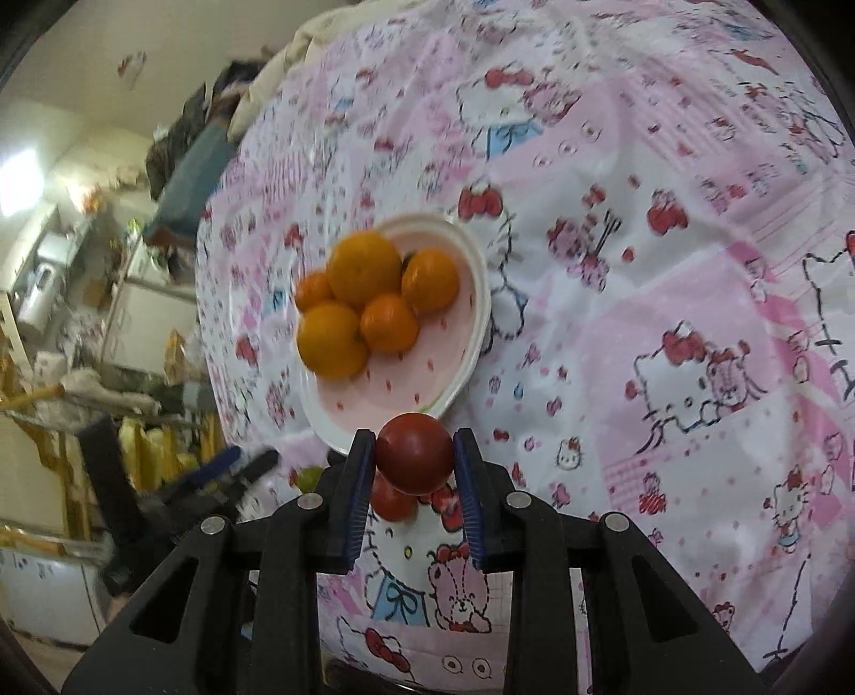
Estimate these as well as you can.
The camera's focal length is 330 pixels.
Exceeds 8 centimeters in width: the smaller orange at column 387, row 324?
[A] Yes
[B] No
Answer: [B]
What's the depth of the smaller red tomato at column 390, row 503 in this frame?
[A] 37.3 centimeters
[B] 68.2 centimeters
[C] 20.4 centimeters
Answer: [C]
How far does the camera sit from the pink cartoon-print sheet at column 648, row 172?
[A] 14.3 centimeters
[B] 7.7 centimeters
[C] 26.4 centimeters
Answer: [A]
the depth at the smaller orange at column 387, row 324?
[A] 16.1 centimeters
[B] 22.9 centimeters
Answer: [B]
